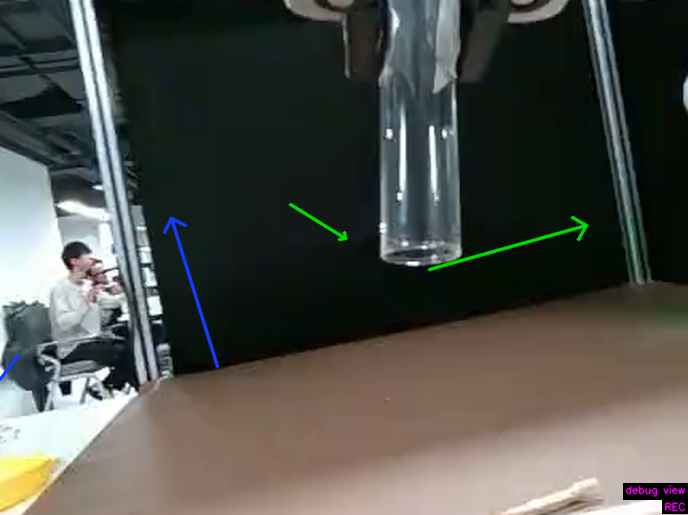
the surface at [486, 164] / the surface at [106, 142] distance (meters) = 0.83
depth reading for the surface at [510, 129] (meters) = 1.43
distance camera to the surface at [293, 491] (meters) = 0.59
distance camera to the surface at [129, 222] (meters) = 1.30
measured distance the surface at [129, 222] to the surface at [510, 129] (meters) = 0.87
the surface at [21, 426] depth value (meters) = 1.16
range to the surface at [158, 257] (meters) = 1.35
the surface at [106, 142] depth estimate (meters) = 1.28
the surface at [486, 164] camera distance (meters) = 1.42
